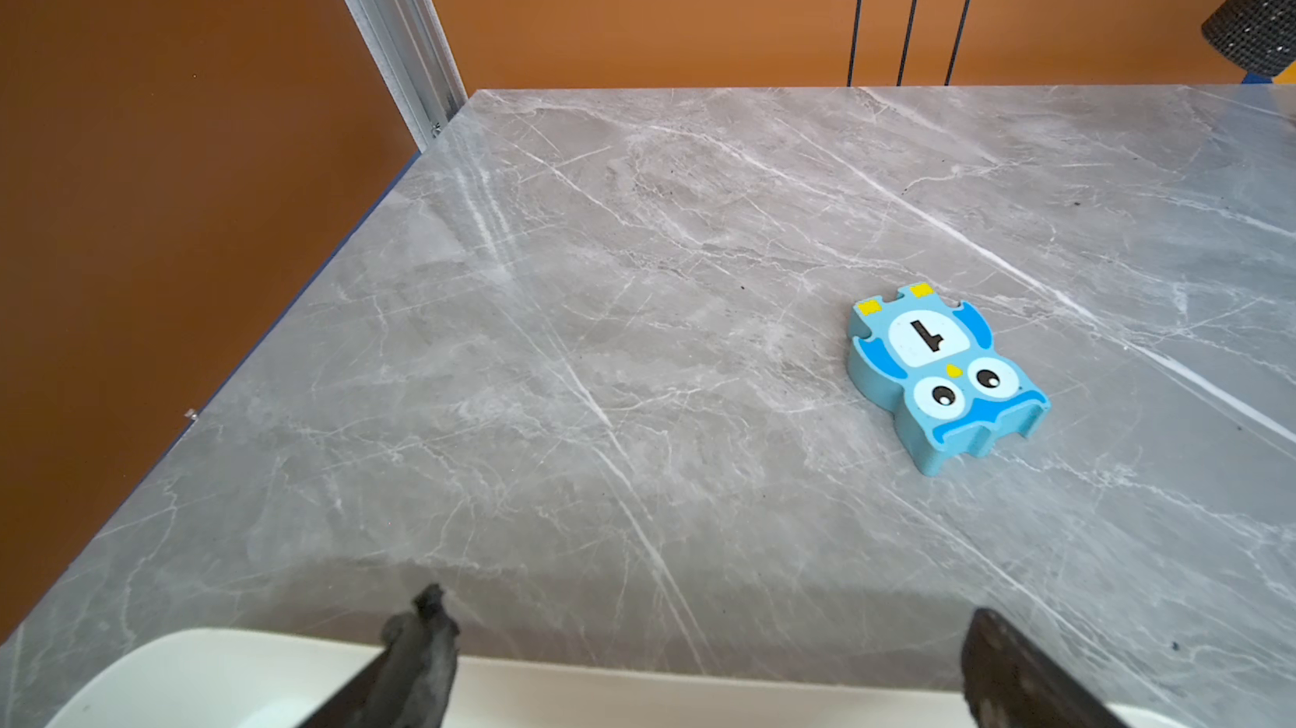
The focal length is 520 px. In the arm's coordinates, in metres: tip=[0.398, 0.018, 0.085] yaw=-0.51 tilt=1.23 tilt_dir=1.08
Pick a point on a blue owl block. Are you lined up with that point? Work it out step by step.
Blue owl block: pixel (944, 376)
Spot straight below the gripper: (727, 720)
Offset right in the picture: about 0.082 m
Offset up in the picture: about 0.096 m
Picture right, in the arm's axes = (cos(yaw), sin(yaw)) = (cos(-0.51), sin(-0.51)) = (0.873, -0.488)
Picture up, in the arm's axes = (-sin(yaw), cos(yaw)) = (0.488, 0.873)
Move = offset right * picture right + offset up * picture up = 0.082 * (0.873, -0.488) + 0.096 * (0.488, 0.873) = (0.118, 0.044) m
Goal = tip + move = (0.398, 0.018) + (0.118, 0.044) = (0.516, 0.062) m
Distance to move = sqrt(0.118^2 + 0.044^2) = 0.126 m
Lined up (within 0.02 m)? 0.126 >= 0.02, so no
